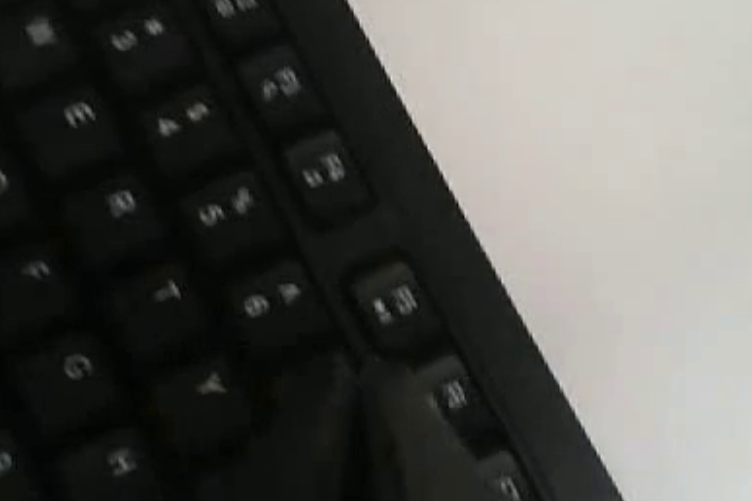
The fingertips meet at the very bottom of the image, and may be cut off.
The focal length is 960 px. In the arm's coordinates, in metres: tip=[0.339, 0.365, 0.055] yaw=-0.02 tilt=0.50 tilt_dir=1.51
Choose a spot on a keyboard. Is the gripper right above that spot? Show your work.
Keyboard: at (16, 175)
Where the gripper would land: (340, 442)
Error right in the picture ≈ -0.059 m
Error up in the picture ≈ 0.047 m
Picture right, in the arm's axes = (cos(yaw), sin(yaw)) = (cos(-0.02), sin(-0.02)) = (1.000, -0.020)
Picture up, in the arm's axes = (-sin(yaw), cos(yaw)) = (0.020, 1.000)
Move = error right × picture right + error up × picture up = -0.059 × (1.000, -0.020) + 0.047 × (0.020, 1.000) = (-0.058, 0.048) m
New position = tip + move = (0.339, 0.365) + (-0.058, 0.048) = (0.281, 0.413) m
Distance to move = √((-0.058)² + 0.048²) = 0.075 m
Lined up (within 0.02 m)? 0.075 ≥ 0.02, so no
